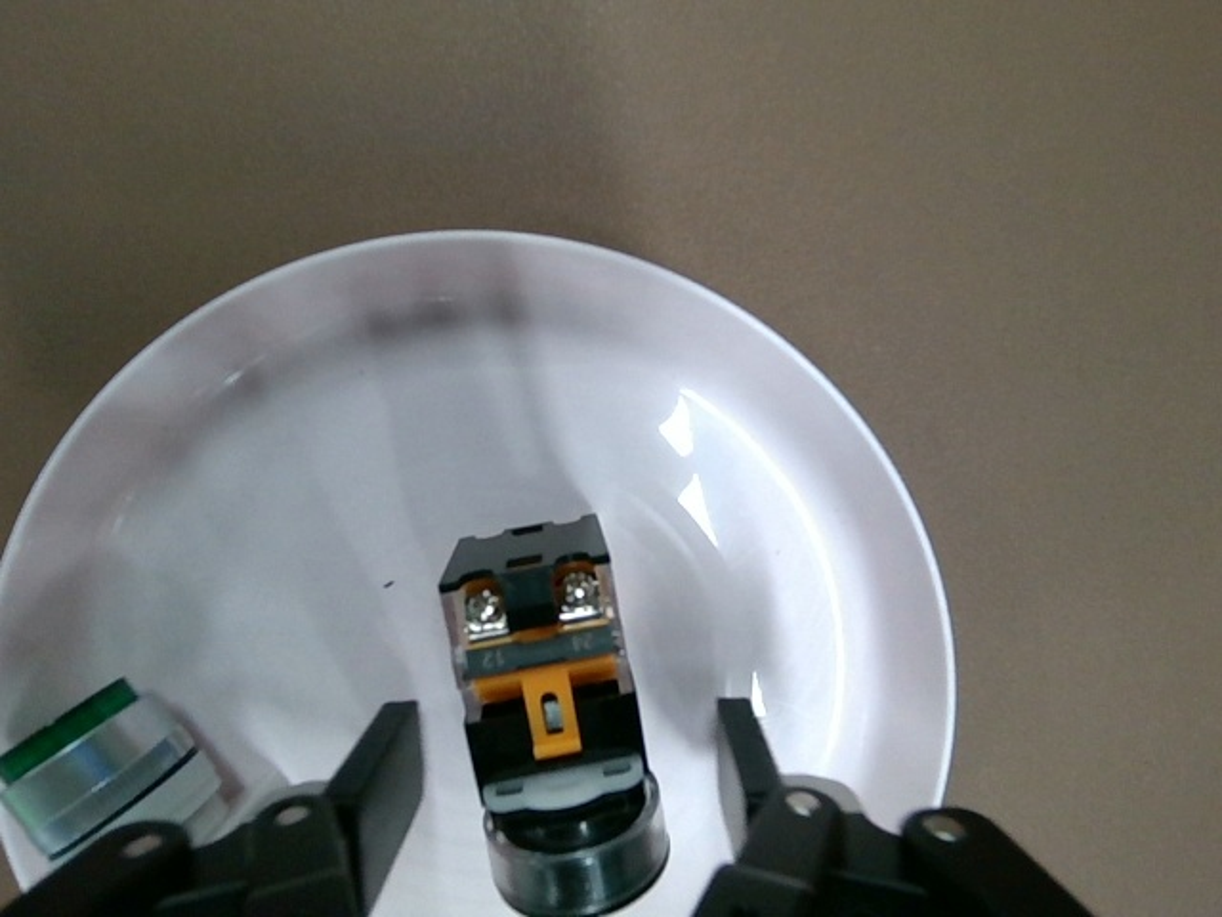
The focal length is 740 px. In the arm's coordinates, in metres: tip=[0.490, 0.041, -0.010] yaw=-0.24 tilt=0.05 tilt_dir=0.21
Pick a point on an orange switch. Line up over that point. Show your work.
Orange switch: at (545, 688)
Where the gripper would land: (566, 730)
Error right in the picture ≈ -0.003 m
Error up in the picture ≈ 0.025 m
Picture right, in the arm's axes = (cos(yaw), sin(yaw)) = (cos(-0.24), sin(-0.24)) = (0.971, -0.238)
Picture up, in the arm's axes = (-sin(yaw), cos(yaw)) = (0.238, 0.971)
Move = error right * picture right + error up * picture up = -0.003 * (0.971, -0.238) + 0.025 * (0.238, 0.971) = (0.003, 0.025) m
New position = tip + move = (0.490, 0.041) + (0.003, 0.025) = (0.493, 0.066) m
Length of the move = sqrt(0.003^2 + 0.025^2) = 0.025 m
Already lined up (within 0.02 m)? 0.025 >= 0.02, so no
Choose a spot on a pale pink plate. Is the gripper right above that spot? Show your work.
Pale pink plate: at (841, 440)
Where the gripper would land: (566, 730)
Error right in the picture ≈ 0.054 m
Error up in the picture ≈ 0.065 m
Picture right, in the arm's axes = (cos(yaw), sin(yaw)) = (cos(-0.24), sin(-0.24)) = (0.971, -0.238)
Picture up, in the arm's axes = (-sin(yaw), cos(yaw)) = (0.238, 0.971)
Move = error right * picture right + error up * picture up = 0.054 * (0.971, -0.238) + 0.065 * (0.238, 0.971) = (0.068, 0.050) m
New position = tip + move = (0.490, 0.041) + (0.068, 0.050) = (0.558, 0.091) m
Length of the move = sqrt(0.068^2 + 0.050^2) = 0.084 m
Lined up (within 0.02 m)? 0.084 >= 0.02, so no
